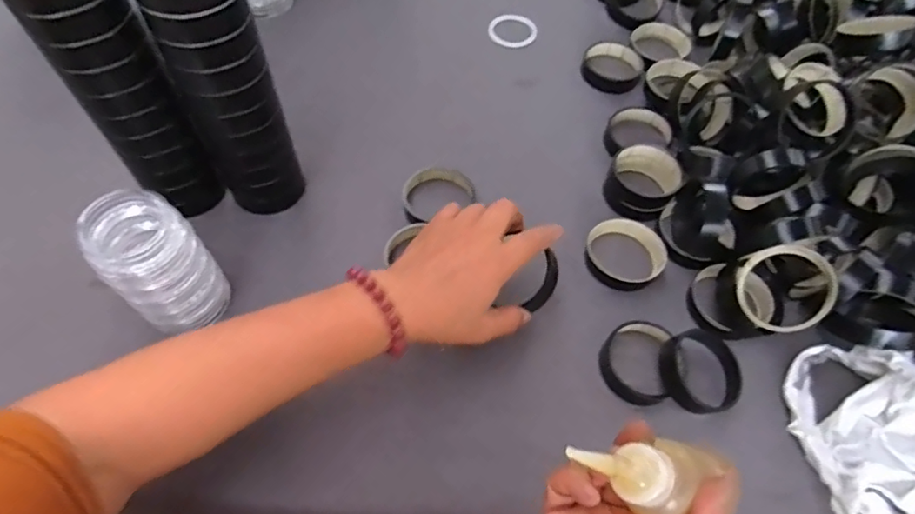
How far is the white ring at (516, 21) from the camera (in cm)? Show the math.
Edge pixels: (487, 31), (537, 31)
Real size ≈ 6.2 cm
Size in the image = 537 − 487 = 50 px
Focal length ≈ 530 px
Depth = focal length × real size ÷ size in the image = 530 × 6.2 ÷ 50 = 65.7 cm
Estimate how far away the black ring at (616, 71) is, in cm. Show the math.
Edge pixels: (580, 68), (644, 68)
Real size ≈ 7.5 cm
Size in the image = 644 − 580 = 64 px
Depth = focal length × real size ÷ size in the image = 530 × 7.5 ÷ 64 = 62.1 cm
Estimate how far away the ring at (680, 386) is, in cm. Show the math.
Edge pixels: (700, 329), (700, 414)
Real size ≈ 6.8 cm
Size in the image = 414 − 329 = 85 px
Depth = focal length × real size ÷ size in the image = 530 × 6.8 ÷ 85 = 42.4 cm
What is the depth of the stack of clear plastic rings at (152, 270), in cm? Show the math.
Edge pixels: (94, 200), (215, 321)
Real size ≈ 13.4 cm
Size in the image = √((215 − 94)² + (321 − 200)²) = 171 px
Depth = focal length × real size ÷ size in the image = 530 × 13.4 ÷ 171 = 41.5 cm
